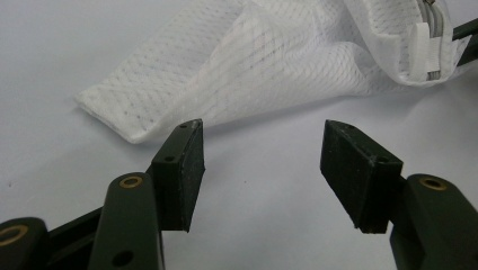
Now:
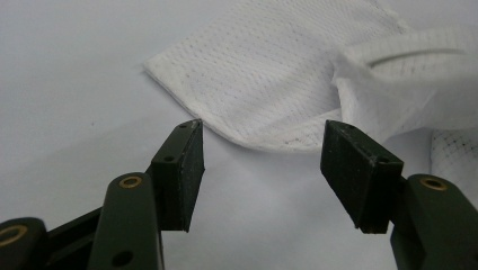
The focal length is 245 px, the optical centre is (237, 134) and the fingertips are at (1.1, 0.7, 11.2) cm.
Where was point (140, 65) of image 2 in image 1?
[71, 99]
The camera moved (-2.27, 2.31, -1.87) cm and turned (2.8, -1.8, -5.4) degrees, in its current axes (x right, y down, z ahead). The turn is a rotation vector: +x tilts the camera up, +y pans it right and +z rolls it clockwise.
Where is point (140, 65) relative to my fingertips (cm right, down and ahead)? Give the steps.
In image 1: (71, 99)
Lens distortion: small
Without the rotation = (71, 99) rotated by (-2.8, 1.8, 5.4) degrees = (86, 97)
Shift in x = 86 - 140 = -54 px
Pixels from centre = 86 - 237 = -151 px
Depth = (focal length × move right - pixels from centre × move ahead) / shift = (245 × (-2.27) - (-151) × (-1.87)) / (-54) = (-556.15 - 282.37) / (-54) = -838.52 / (-54) = 15.5 cm
Right of the camera = (x - centre x) × depth / focal length = (140 - 237) × 15.5 / 245 = -6.1 cm
Down from the camera = (y - centre y) × depth / focal length = (65 - 134) × 15.5 / 245 = -4.4 cm
Offset = (right, down, depth) - fingertips = (-6.1, -4.4, 15.5) - (1.1, 0.7, 11.2) = (-7.2, -5.1, 4.3) cm
If I closed now, would that point be between the fingertips? no
